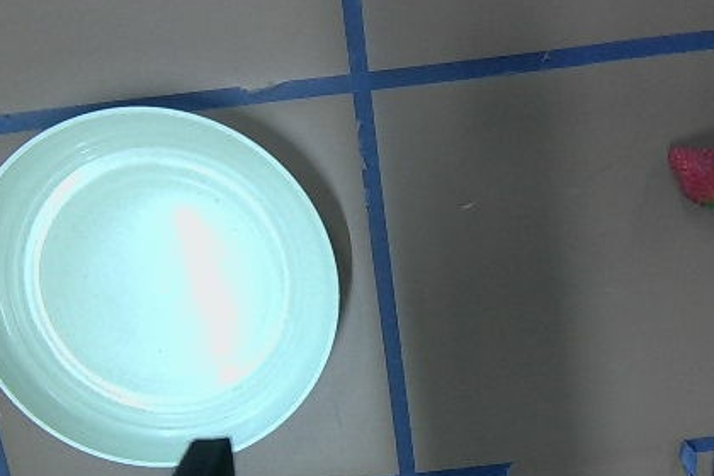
In a list sorted by increasing x-coordinate, would an object exactly at the image centre come after or before the strawberry at (709,174)?

before

Going by the picture, should the pale green plate at (150,267) be shifted left or right to make it more off-centre?

left

